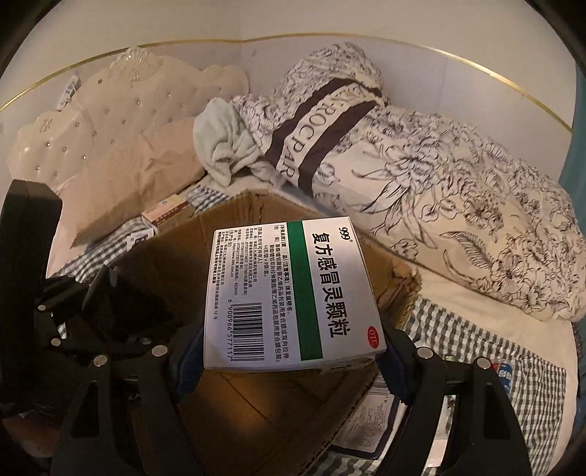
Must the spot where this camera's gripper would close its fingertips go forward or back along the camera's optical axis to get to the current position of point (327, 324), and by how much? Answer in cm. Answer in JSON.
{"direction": "back", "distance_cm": 4.2}

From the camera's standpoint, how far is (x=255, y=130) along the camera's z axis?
480mm

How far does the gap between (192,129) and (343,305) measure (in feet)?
2.247

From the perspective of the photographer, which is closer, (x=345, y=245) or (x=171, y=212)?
(x=345, y=245)

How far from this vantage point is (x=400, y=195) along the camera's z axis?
0.362m

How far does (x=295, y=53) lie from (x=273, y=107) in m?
0.952

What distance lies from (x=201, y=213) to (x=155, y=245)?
6.3cm

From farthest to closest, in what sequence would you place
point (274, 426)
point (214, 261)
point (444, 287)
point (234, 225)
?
point (444, 287)
point (234, 225)
point (274, 426)
point (214, 261)

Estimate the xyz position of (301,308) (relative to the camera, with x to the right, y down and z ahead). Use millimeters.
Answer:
(4, 26, 92)

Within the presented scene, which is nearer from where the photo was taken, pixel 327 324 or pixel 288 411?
pixel 327 324

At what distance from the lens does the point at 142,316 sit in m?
0.133

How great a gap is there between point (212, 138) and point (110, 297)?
1.797 feet

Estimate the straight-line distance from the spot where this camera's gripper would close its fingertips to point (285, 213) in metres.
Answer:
0.156

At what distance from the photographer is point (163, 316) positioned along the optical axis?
5.55 inches

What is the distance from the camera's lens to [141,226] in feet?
1.361

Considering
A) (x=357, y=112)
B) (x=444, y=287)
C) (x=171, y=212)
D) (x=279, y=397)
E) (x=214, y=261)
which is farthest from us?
(x=171, y=212)

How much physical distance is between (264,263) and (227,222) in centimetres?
18.1

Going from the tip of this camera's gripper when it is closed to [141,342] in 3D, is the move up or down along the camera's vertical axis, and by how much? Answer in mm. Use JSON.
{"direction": "down", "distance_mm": 23}

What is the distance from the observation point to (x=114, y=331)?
12.1 centimetres

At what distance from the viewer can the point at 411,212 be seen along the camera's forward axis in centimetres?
36.0

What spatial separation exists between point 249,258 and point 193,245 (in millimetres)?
166

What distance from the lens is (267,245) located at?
113mm

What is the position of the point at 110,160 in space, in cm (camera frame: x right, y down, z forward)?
(-48.8, -23.1, 42.8)

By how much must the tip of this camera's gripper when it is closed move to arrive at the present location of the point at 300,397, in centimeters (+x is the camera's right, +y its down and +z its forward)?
(0.8, 14.1, 9.4)

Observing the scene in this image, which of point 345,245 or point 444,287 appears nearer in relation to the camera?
point 345,245

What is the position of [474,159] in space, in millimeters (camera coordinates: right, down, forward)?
(438, -208, 383)

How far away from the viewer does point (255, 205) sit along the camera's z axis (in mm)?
283
